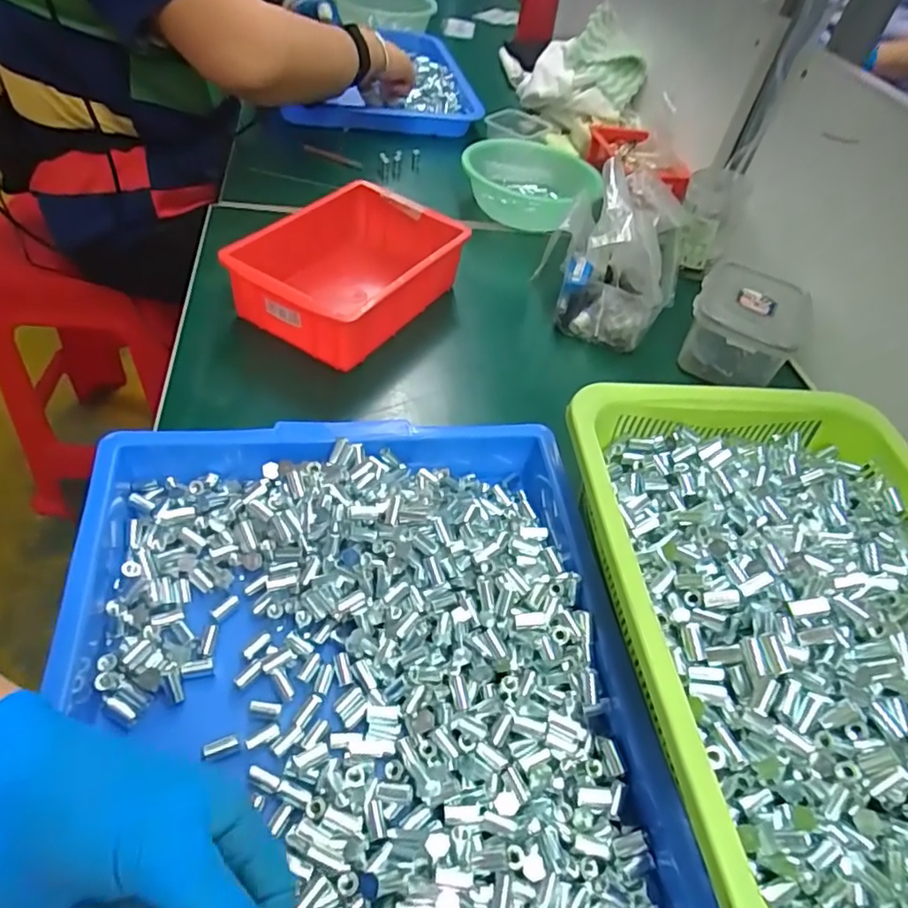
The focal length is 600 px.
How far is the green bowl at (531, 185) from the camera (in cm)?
73.3
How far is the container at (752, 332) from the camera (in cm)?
57.3
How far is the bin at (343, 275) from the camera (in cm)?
55.0
